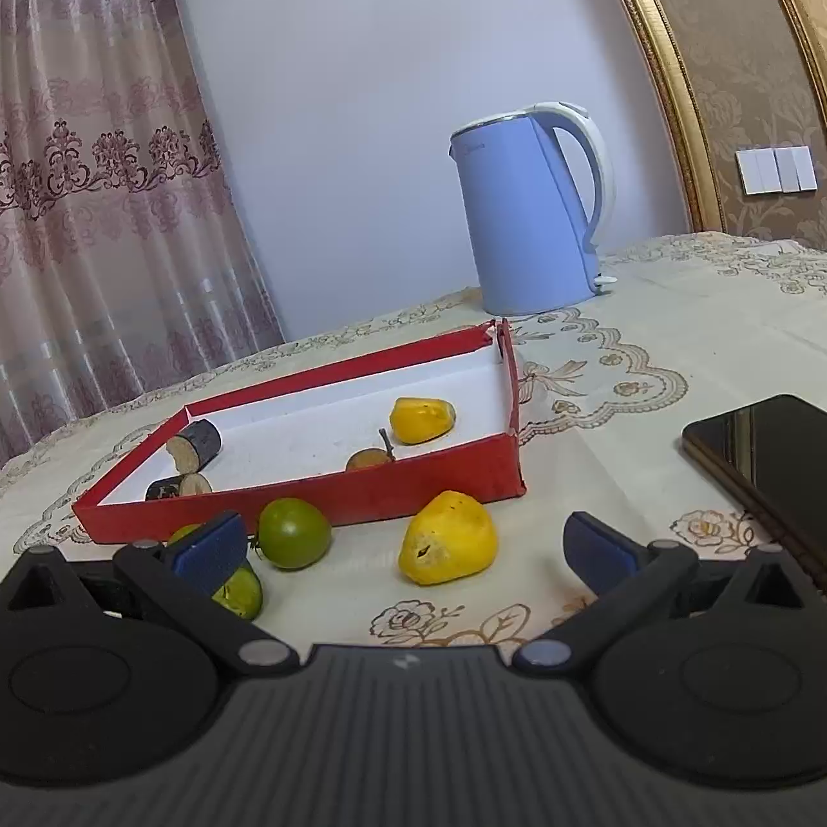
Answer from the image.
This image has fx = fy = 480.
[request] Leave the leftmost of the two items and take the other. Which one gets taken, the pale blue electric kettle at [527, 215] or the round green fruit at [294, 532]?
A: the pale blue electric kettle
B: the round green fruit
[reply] A: the pale blue electric kettle
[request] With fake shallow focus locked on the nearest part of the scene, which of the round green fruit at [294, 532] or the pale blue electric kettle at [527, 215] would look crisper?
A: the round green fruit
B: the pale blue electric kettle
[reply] A: the round green fruit
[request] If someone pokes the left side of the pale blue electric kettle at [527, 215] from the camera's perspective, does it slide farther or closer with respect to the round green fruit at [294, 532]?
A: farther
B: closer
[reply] A: farther
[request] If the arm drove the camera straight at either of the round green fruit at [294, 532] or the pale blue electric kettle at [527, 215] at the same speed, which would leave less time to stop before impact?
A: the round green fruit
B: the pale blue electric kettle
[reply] A: the round green fruit
